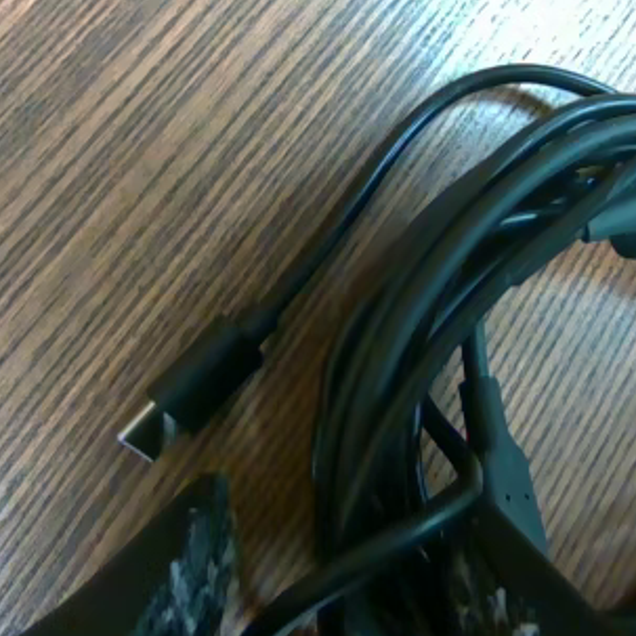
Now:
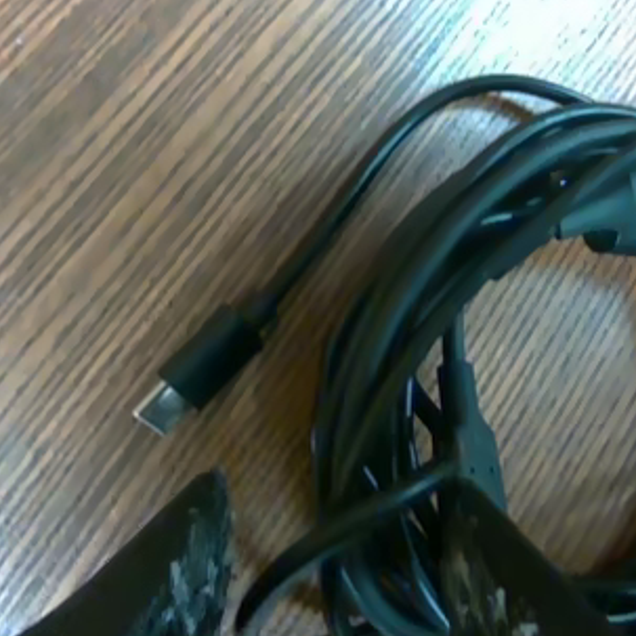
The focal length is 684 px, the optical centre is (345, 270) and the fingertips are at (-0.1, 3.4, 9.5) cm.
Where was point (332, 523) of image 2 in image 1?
[338, 561]
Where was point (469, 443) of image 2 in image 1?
[500, 469]
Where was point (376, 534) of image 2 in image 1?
[384, 572]
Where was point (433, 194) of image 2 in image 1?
[447, 192]
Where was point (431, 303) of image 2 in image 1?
[446, 311]
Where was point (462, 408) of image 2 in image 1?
[490, 429]
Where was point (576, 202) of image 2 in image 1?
[606, 202]
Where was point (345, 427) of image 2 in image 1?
[350, 450]
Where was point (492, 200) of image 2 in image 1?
[514, 199]
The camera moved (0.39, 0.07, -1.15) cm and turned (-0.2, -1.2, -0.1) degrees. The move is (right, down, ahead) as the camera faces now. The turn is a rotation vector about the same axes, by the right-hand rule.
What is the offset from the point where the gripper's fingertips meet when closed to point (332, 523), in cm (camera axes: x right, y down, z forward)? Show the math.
In image 1: (338, 561)
Lens distortion: small
Without the rotation = (338, 561) rotated by (0.2, 1.2, 0.1) degrees = (352, 558)
Shift in y = 558 - 523 = 35 px
Pixels from centre = 558 - 270 = 288 px
Depth = (focal length * move down - pixels from centre * move ahead) / shift = (684 * 0.07 - 288 * (-1.15)) / 35 = (47.88 - (-331.2)) / 35 = 379.08 / 35 = 10.8 cm
Right of the camera = (x - centre x) * depth / focal length = (332 - 345) * 10.8 / 684 = -0.2 cm
Down from the camera = (y - centre y) * depth / focal length = (523 - 270) * 10.8 / 684 = 4.0 cm
Offset = (right, down, depth) - fingertips = (-0.2, 4.0, 10.8) - (-0.1, 3.4, 9.5) = (-0.1, 0.6, 1.3) cm
Between the fingers? maybe
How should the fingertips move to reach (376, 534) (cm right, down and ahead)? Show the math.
In image 1: (384, 572)
Lens distortion: small
Without the rotation = (384, 572) rotated by (0.2, 1.2, 0.1) degrees = (398, 570)
Shift in y = 570 - 534 = 36 px
Pixels from centre = 570 - 270 = 300 px
Depth = (focal length * move down - pixels from centre * move ahead) / shift = (684 * 0.07 - 300 * (-1.15)) / 36 = (47.88 - (-345)) / 36 = 392.88 / 36 = 10.9 cm
Right of the camera = (x - centre x) * depth / focal length = (376 - 345) * 10.9 / 684 = 0.5 cm
Down from the camera = (y - centre y) * depth / focal length = (534 - 270) * 10.9 / 684 = 4.2 cm
Offset = (right, down, depth) - fingertips = (0.5, 4.2, 10.9) - (-0.1, 3.4, 9.5) = (0.6, 0.8, 1.4) cm
Between the fingers? maybe
